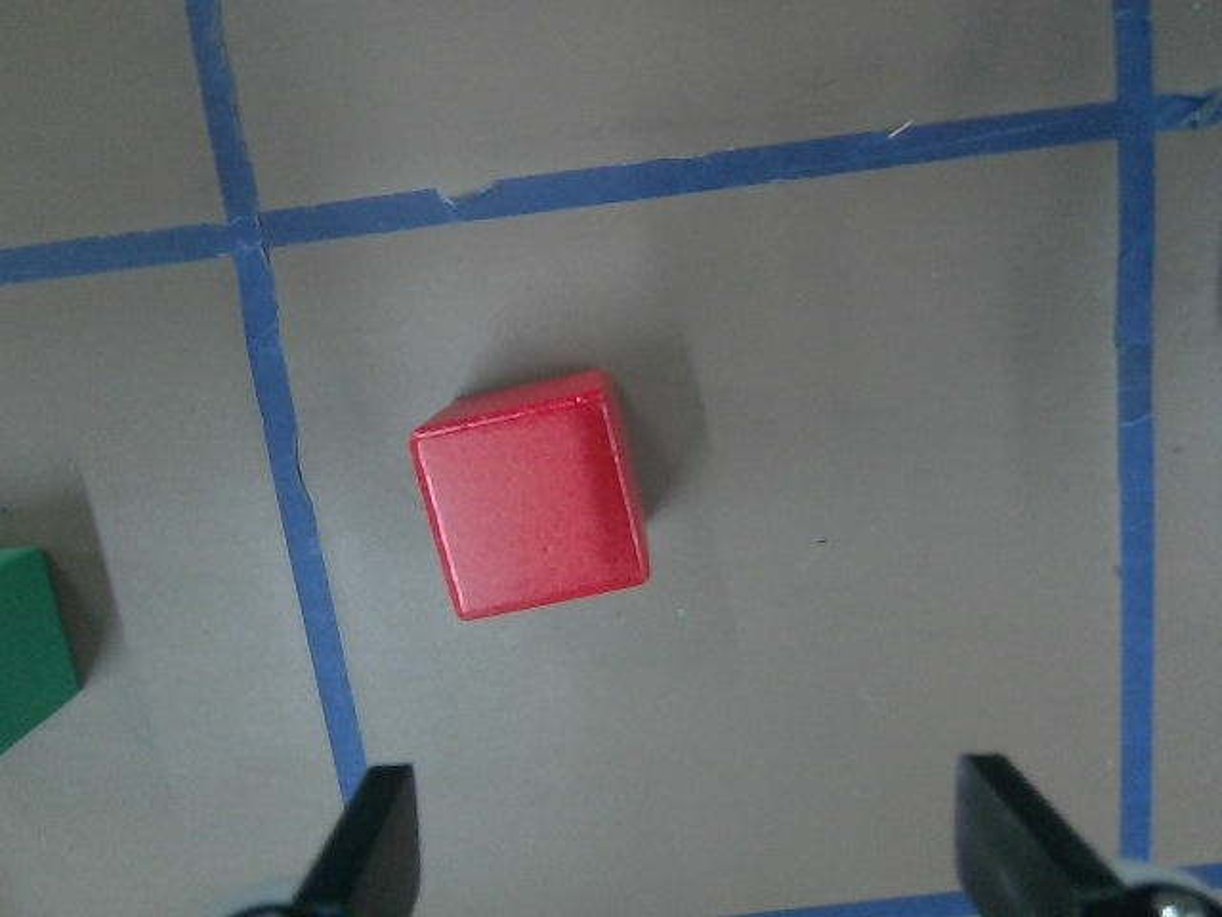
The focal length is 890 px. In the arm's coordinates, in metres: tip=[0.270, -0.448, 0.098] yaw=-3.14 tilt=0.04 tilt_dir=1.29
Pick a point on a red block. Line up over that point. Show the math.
Red block: at (533, 493)
Spot straight below the gripper: (658, 598)
Gap right in the picture ≈ -0.031 m
Gap up in the picture ≈ 0.043 m
Picture right, in the arm's axes = (cos(yaw), sin(yaw)) = (cos(-3.14), sin(-3.14)) = (-1.000, -0.002)
Picture up, in the arm's axes = (-sin(yaw), cos(yaw)) = (0.002, -1.000)
Move = gap right × picture right + gap up × picture up = -0.031 × (-1.000, -0.002) + 0.043 × (0.002, -1.000) = (0.031, -0.043) m
New position = tip + move = (0.270, -0.448) + (0.031, -0.043) = (0.301, -0.491) m
Length of the move = √(0.031² + (-0.043)²) = 0.053 m
Lined up before the move (within 0.02 m)? 0.053 ≥ 0.02, so no
